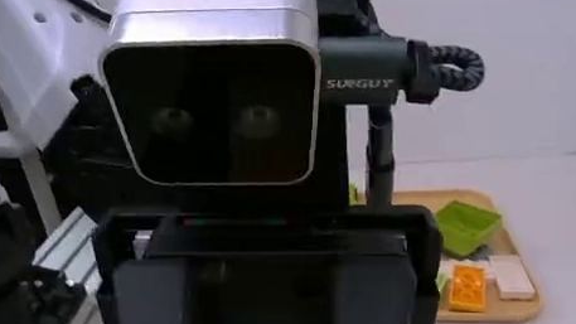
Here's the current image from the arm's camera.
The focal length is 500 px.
Would a 0.8 inches slot accommodate the orange block located at <468, 286> widthwise? Answer yes or no. No.
what depth is the orange block located at <468, 286> at
Round it. About 20 inches.
